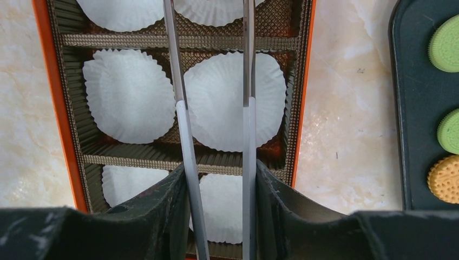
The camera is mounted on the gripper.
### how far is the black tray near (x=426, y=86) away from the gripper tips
7.7 in

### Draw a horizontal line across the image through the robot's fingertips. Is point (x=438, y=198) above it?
no

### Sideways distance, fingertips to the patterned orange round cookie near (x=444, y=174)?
8.0 in right

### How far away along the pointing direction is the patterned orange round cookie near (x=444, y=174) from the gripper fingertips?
1.1 in

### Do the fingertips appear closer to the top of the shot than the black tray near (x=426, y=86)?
no

